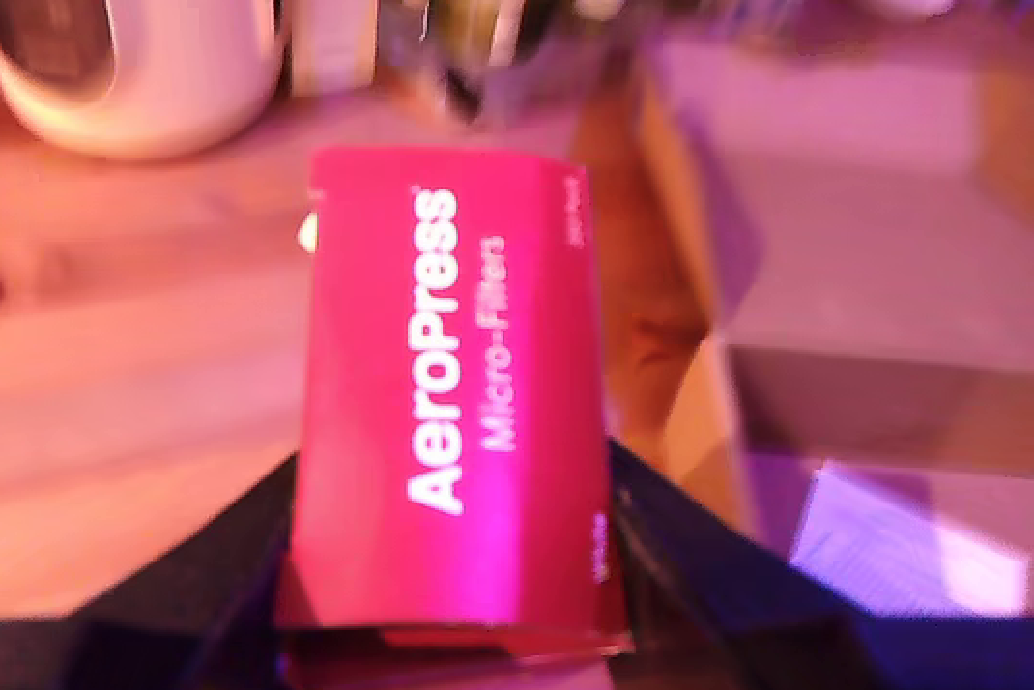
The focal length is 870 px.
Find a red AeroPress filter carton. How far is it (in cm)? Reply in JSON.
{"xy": [451, 555], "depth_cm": 9.2}
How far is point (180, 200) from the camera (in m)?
0.445
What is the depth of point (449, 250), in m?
0.112
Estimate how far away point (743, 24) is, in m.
0.540
